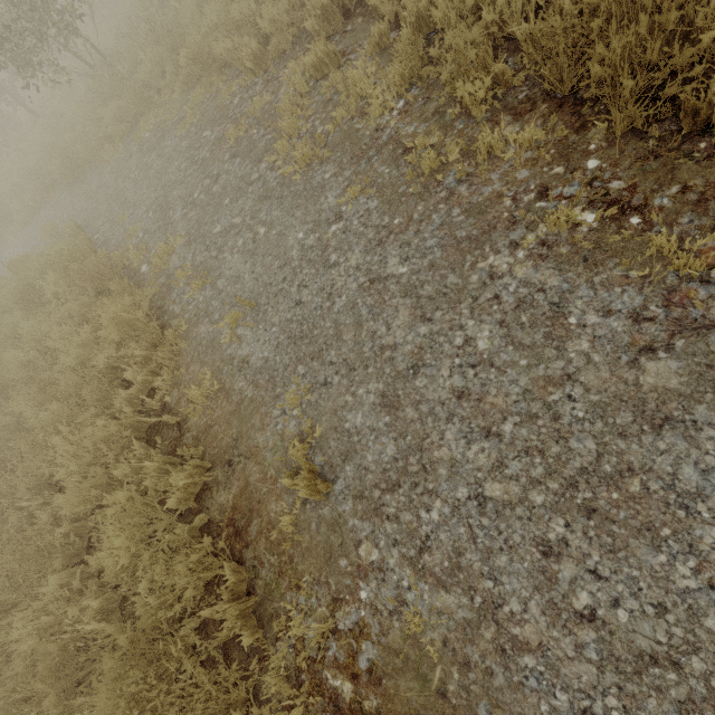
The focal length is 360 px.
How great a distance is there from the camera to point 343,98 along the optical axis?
15.1ft

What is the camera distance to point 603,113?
2656 millimetres

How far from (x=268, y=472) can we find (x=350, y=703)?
1612mm

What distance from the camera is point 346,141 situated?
424 centimetres

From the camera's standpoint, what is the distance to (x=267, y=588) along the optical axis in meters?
2.71

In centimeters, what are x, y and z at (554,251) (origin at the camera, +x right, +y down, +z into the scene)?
(137, -73, 248)

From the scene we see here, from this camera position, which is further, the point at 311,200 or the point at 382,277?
the point at 311,200

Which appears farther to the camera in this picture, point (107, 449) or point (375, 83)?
point (375, 83)

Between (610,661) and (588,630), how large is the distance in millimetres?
128

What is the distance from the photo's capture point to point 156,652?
2.64 metres

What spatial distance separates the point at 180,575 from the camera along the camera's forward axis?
8.52 ft

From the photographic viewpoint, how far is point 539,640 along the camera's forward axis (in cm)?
181

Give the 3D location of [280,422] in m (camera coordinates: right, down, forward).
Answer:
(-0.69, 0.59, 3.22)

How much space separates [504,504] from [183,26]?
13.0 metres

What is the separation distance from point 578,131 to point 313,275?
8.22ft

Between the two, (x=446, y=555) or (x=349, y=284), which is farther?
(x=349, y=284)

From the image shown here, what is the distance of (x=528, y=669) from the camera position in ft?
5.89

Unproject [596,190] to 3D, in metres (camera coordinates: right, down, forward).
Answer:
(1.65, -1.16, 2.48)

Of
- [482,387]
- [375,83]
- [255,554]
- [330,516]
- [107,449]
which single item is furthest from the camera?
[375,83]

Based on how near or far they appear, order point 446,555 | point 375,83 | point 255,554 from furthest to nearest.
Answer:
point 375,83 → point 255,554 → point 446,555

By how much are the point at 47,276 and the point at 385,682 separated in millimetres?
8533

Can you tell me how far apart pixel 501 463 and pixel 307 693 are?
193cm

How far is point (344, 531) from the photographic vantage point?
255 centimetres
